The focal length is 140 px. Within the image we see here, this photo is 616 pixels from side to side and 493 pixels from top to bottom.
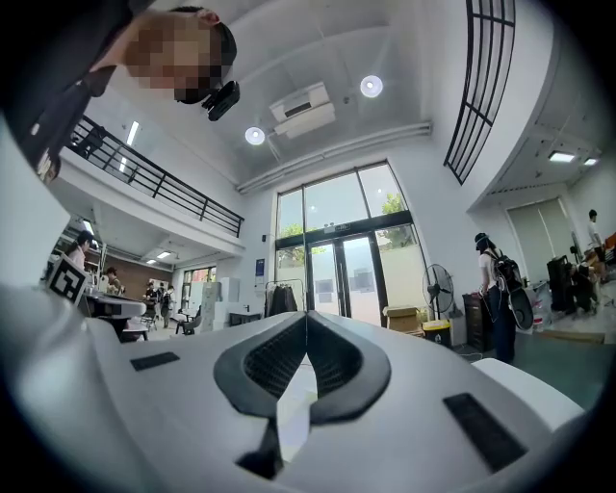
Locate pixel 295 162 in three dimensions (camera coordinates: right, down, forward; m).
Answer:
(-0.389, -2.215, 3.757)

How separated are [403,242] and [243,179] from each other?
5.08 meters

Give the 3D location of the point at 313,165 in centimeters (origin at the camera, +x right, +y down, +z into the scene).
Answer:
(12.2, -219.3, 388.9)

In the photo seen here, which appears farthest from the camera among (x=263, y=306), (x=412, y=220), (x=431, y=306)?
(x=263, y=306)

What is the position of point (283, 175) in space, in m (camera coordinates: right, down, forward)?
(-0.751, -1.946, 4.044)

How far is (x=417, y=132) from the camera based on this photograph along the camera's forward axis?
2.67 m

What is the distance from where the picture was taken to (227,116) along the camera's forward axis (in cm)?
289.7

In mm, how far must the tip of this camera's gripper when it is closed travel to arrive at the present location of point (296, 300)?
3364

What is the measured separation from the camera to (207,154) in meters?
3.35

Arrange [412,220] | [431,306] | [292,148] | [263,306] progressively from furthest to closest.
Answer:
[292,148]
[263,306]
[412,220]
[431,306]

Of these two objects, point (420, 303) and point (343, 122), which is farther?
point (343, 122)

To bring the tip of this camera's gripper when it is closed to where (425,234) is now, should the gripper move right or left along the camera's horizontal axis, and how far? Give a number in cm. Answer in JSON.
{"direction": "right", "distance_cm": 218.6}

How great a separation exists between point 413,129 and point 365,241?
3.22 m

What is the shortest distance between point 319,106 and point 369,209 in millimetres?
2687

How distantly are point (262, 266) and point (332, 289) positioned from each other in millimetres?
1825

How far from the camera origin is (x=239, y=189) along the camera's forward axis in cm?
443.5

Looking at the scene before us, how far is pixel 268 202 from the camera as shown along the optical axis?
166.49 inches

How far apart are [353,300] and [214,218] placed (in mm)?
3978

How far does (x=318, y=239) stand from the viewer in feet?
11.29

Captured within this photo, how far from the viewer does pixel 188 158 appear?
2883mm

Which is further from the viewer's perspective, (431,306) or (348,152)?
(348,152)

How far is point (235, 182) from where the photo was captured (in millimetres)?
4293

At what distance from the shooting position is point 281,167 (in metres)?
3.88

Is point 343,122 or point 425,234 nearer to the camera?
point 425,234

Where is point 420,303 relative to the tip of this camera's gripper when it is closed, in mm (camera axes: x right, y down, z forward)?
(2069, 1098, 2102)

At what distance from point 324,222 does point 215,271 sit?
426.1 cm

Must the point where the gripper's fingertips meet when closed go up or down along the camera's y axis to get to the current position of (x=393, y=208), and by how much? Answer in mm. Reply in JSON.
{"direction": "up", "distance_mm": 803}
